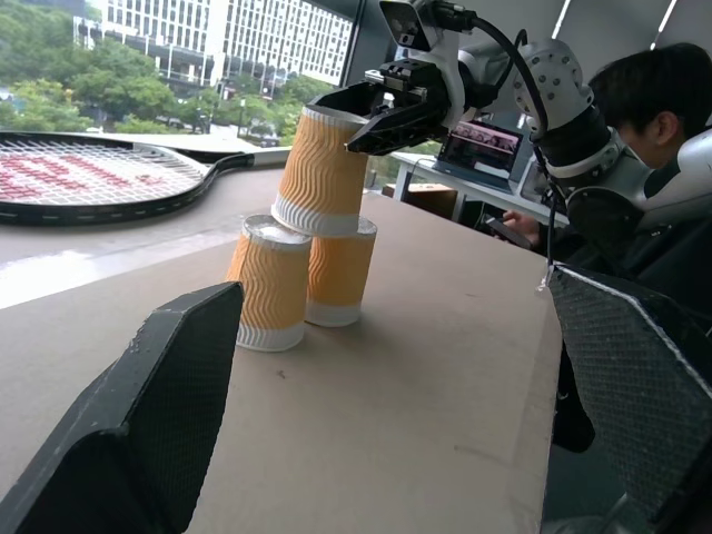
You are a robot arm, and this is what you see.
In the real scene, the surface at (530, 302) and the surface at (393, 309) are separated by 0.209m, point to point.
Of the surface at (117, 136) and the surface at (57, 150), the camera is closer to the surface at (57, 150).
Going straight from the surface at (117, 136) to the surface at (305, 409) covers 0.644m.
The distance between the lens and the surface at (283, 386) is 0.296m.
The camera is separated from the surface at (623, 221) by 0.396m.
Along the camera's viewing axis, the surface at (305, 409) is 0.280m out.
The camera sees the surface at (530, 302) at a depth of 0.549m.
